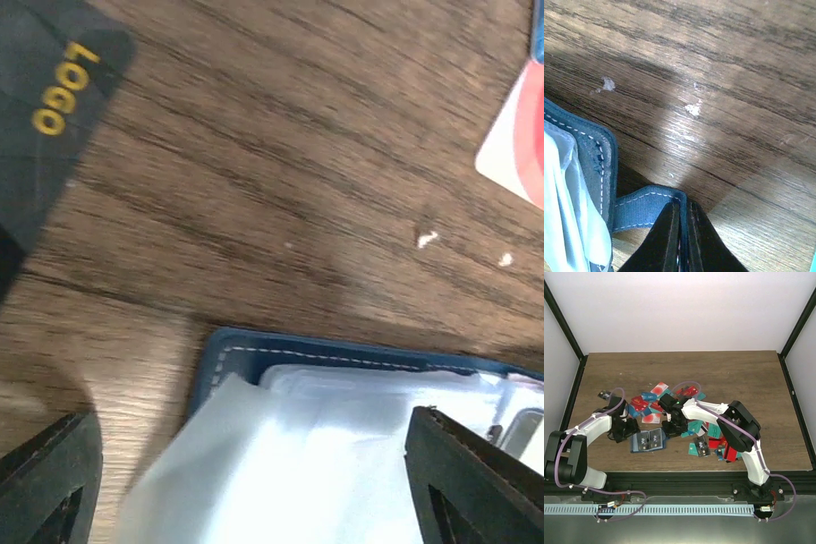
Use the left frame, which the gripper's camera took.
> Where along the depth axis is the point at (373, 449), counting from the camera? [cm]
12.5 centimetres.
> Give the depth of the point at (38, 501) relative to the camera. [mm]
67 millimetres.
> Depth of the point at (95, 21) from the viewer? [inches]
2.7 inches.
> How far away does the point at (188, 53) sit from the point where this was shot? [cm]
7.5 centimetres.
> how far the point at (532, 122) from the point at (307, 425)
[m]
0.089 metres.
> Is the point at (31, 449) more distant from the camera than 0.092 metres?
No.
